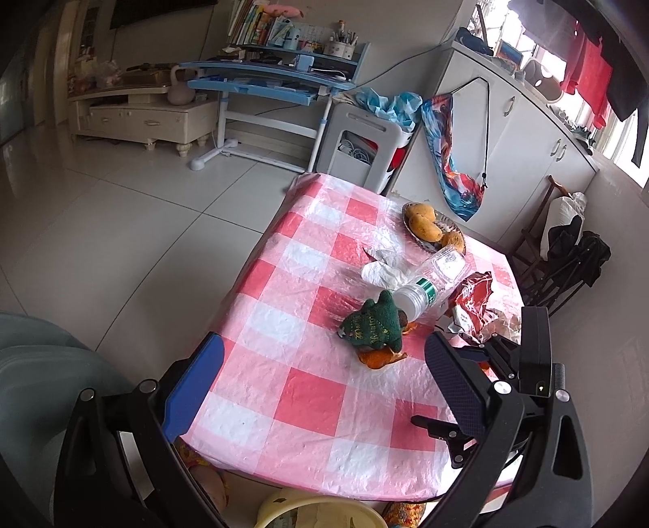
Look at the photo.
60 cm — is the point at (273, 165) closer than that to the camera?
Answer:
no
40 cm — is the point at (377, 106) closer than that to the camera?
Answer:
no
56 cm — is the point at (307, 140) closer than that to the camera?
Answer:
no
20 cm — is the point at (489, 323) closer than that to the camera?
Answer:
no
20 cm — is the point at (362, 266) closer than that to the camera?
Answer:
no
